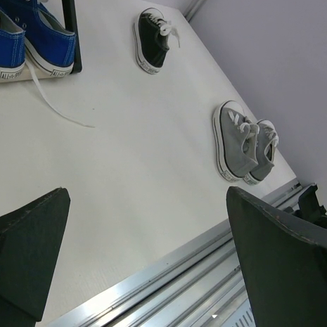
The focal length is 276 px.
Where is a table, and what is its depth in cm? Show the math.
Location: (128, 166)
Endpoints: (21, 82), (142, 268)
Span in pixels = sqrt((142 - 21)**2 + (268 - 82)**2) = 222 px
True span ~ 36.3 cm
Depth = focal length * true span / span in pixels = 276 * 36.3 / 222 = 45.1 cm
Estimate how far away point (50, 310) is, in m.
0.320
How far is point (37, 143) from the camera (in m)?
0.422
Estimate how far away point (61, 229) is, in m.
0.138
